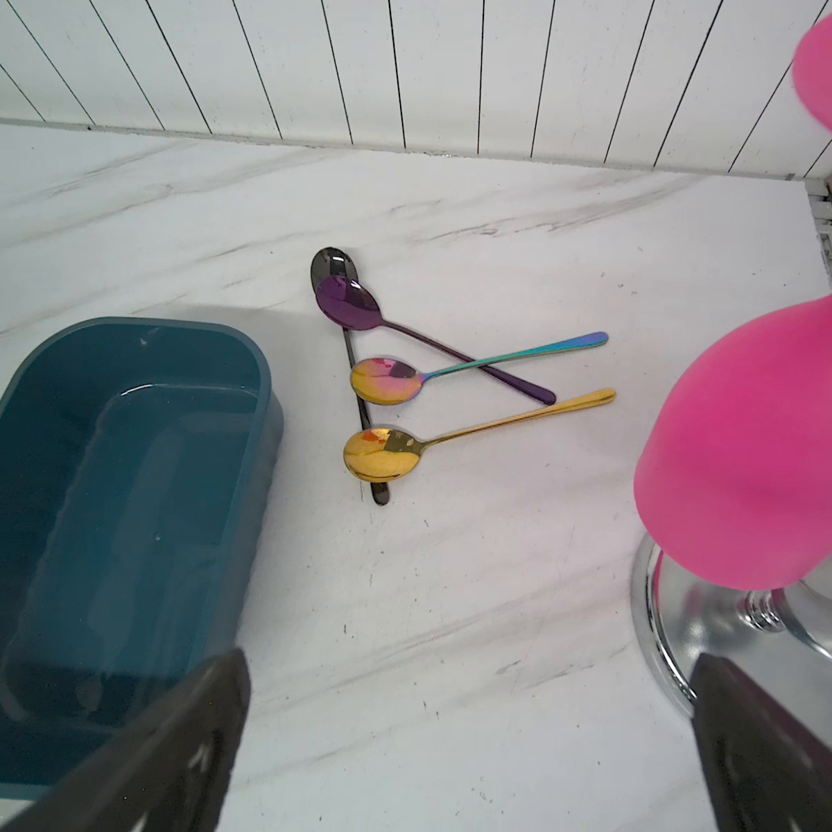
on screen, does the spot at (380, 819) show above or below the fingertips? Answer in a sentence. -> In the photo, the spot at (380, 819) is below the fingertips.
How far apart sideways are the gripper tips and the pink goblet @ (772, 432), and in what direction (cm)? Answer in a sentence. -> That's 9.4 cm to the right.
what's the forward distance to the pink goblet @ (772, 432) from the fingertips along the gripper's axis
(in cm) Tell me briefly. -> Roughly 6.6 cm.
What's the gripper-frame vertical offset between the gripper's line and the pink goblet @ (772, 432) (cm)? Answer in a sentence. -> The pink goblet @ (772, 432) is 1.9 cm up.
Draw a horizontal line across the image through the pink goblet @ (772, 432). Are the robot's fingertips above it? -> No.
